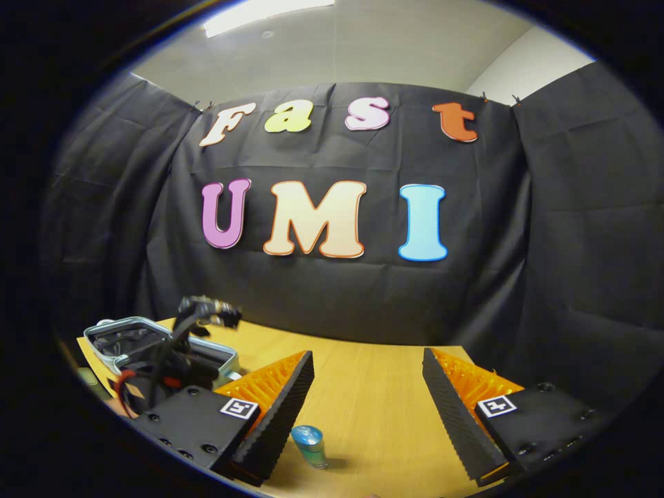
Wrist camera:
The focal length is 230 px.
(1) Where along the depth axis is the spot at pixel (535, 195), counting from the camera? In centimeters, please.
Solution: It's 61.3 cm away.
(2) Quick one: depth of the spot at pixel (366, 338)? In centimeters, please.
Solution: Somewhere near 78.3 cm.
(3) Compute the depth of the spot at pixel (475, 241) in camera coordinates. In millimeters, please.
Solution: 700 mm from the camera.
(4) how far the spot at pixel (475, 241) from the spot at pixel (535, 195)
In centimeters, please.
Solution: Estimated: 39.8 cm.
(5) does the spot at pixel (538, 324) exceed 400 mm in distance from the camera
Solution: Yes.
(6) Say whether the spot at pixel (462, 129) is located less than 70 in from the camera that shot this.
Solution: Yes.
